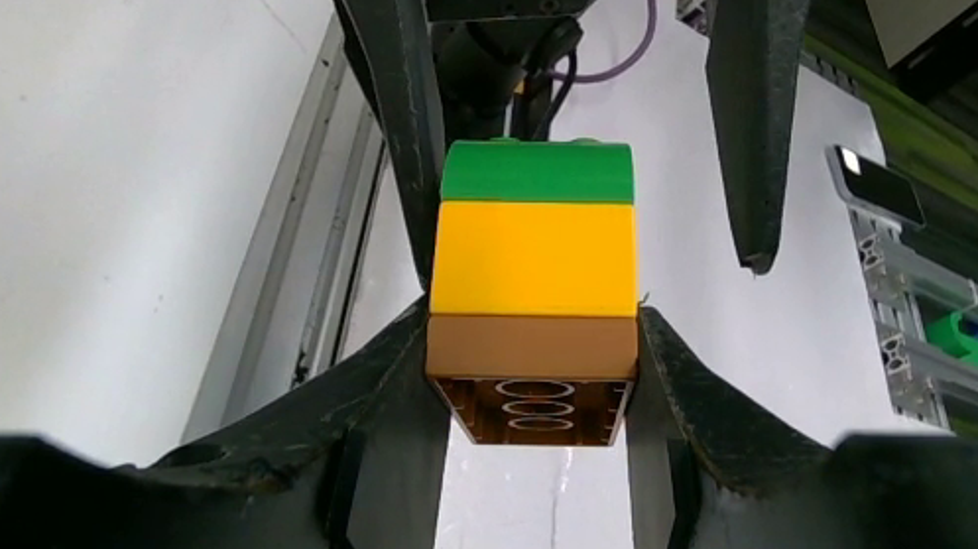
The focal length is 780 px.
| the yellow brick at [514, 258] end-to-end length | 3 centimeters. |
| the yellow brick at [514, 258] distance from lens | 12 centimeters. |
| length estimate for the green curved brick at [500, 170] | 3 centimeters. |
